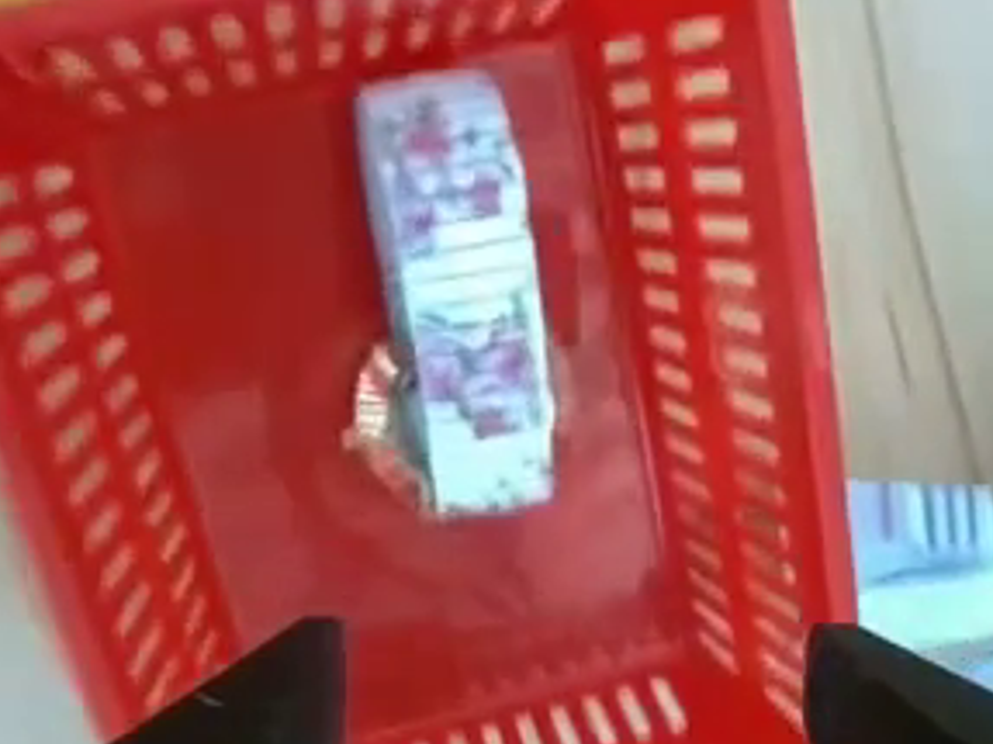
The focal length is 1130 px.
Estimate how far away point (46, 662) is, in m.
0.21
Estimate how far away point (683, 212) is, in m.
0.18
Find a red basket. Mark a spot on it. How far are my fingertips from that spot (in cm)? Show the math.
Where the fingertips would meet: at (583, 667), depth ≈ 10.9 cm
Red basket: at (119, 119), depth ≈ 18.0 cm
Forward = object depth - fingertip depth = 18.0 - 10.9 = 7.1 cm
Right of the fingertips ≈ -6.7 cm
Down from the fingertips ≈ -7.6 cm
Distance = sqrt(forward^2 + right^2 + down^2) = sqrt(7.1^2 + (-6.7)^2 + (-7.6)^2) = 12.4 cm
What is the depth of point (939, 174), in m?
0.21
